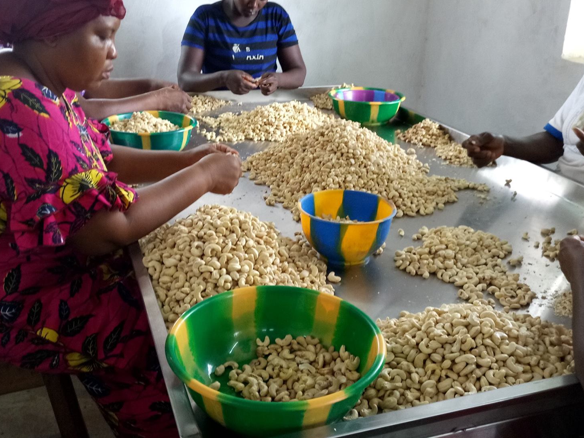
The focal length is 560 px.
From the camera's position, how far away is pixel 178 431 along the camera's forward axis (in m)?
0.81

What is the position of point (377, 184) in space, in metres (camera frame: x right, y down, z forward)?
(0.27, -0.11, 1.77)

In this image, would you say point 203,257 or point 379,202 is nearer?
point 203,257

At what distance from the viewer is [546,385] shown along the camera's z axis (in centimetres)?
91

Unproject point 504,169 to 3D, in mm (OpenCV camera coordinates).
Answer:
(765, -180, 2030)

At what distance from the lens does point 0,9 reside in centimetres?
116

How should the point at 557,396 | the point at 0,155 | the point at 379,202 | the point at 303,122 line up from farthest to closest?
the point at 303,122 → the point at 379,202 → the point at 0,155 → the point at 557,396

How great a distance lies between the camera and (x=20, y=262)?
131 centimetres

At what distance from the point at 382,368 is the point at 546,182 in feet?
4.17

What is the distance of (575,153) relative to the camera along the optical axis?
2204 mm

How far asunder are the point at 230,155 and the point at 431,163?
945mm

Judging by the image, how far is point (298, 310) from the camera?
3.41ft

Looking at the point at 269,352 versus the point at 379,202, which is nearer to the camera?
the point at 269,352

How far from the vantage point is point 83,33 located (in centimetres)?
123

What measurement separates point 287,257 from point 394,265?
0.27 metres

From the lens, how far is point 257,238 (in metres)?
1.32

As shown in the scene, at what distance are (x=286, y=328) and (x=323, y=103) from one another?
204 cm

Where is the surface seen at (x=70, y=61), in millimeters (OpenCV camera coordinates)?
(-511, -362, 1268)

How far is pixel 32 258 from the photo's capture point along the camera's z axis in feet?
4.36

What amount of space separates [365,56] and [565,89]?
1.65 meters

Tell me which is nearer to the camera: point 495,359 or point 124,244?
point 495,359

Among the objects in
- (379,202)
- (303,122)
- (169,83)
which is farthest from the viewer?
(169,83)

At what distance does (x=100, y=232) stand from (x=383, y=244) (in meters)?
0.71
